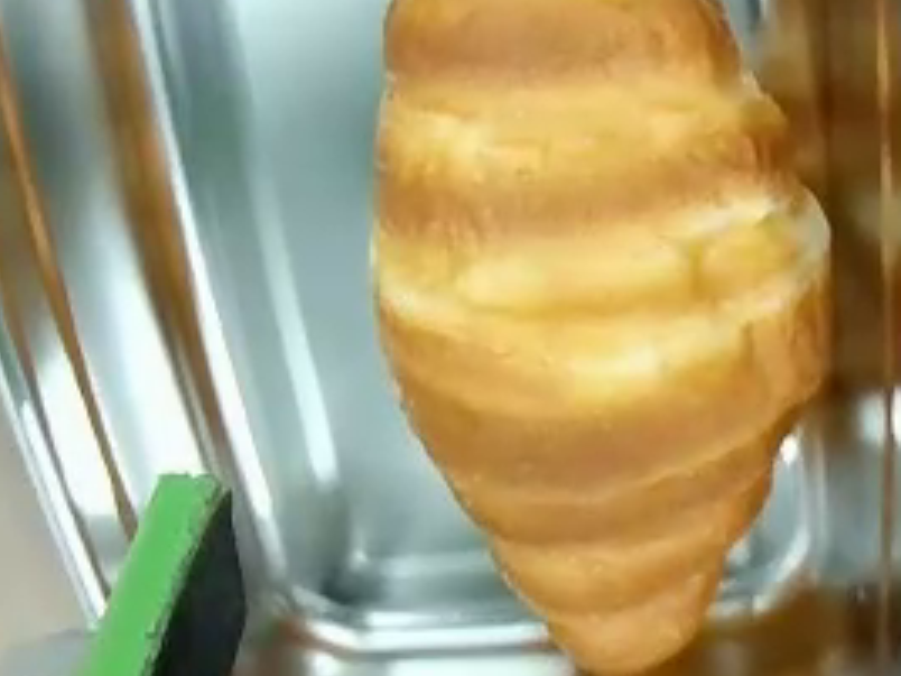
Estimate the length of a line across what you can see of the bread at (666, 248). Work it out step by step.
Physical size ≈ 6.3 cm
Opposite edges: (374, 248), (828, 248)
Size in the image = 828 − 374 = 454 px
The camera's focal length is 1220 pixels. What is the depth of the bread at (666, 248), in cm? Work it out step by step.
Depth = focal length × physical size ÷ size in the image = 1220 × 6.3 ÷ 454 = 16.9 cm
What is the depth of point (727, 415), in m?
0.164
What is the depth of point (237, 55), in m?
0.194
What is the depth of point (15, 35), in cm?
15.5
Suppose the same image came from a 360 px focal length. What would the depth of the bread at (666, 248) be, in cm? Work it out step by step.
Depth = focal length × physical size ÷ size in the image = 360 × 6.3 ÷ 454 = 5.0 cm
